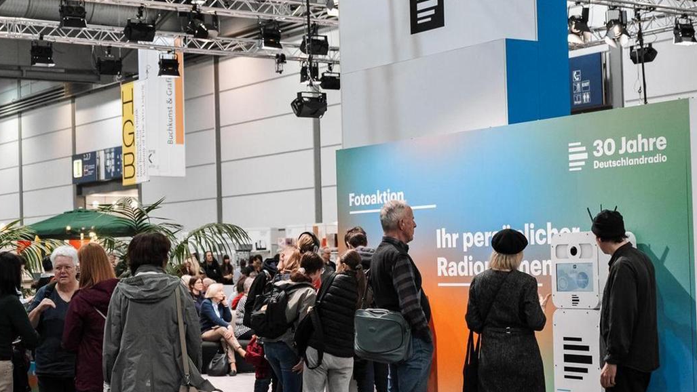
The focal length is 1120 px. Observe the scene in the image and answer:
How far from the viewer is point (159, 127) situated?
19095 millimetres

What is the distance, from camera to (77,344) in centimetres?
538

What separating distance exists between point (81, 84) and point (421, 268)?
1852 centimetres

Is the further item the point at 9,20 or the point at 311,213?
the point at 311,213

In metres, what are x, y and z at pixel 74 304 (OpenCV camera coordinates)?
(-1.33, 0.52, 5.35)

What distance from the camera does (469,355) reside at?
5.66 meters

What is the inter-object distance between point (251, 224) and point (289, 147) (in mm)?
1783

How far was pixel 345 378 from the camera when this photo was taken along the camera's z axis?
22.6 ft

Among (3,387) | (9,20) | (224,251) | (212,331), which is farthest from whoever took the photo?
(9,20)

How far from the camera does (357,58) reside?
912 cm

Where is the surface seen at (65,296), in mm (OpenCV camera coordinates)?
(-1557, 554, 6077)

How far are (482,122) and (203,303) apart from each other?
4.19m

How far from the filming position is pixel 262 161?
20.1 m

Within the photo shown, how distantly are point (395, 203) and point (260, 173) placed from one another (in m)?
14.5

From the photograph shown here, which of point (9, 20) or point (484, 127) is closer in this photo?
point (484, 127)

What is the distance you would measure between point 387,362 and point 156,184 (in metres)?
17.8

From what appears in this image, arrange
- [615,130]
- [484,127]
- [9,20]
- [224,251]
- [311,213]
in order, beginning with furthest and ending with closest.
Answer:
[311,213], [9,20], [224,251], [484,127], [615,130]

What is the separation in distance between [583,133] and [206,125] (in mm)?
15596

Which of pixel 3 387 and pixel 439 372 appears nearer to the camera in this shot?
pixel 3 387

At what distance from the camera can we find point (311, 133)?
62.3ft

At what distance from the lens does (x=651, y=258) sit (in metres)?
6.37

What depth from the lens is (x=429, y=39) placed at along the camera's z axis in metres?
8.48

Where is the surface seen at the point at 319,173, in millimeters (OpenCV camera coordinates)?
(-494, -382, 18789)
